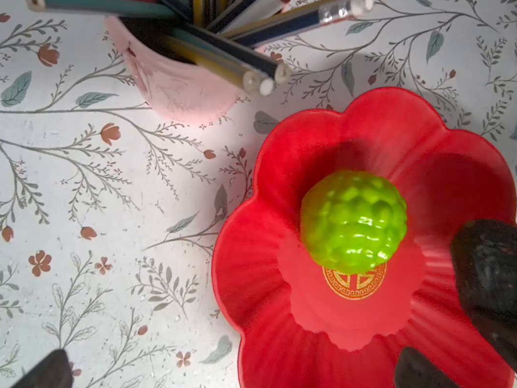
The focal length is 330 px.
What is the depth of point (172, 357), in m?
0.257
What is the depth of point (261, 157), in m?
0.225
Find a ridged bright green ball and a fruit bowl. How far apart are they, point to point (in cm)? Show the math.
Ridged bright green ball: at (352, 223), depth ≈ 21.2 cm
Fruit bowl: at (326, 326), depth ≈ 27.5 cm
Difference across the image ≈ 8.9 cm
Depth difference = 27.5 − 21.2 = 6.3 cm
Total distance = √(difference across the image² + depth difference²) = √(8.9² + 6.3²) = 10.9 cm
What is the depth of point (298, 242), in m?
0.276
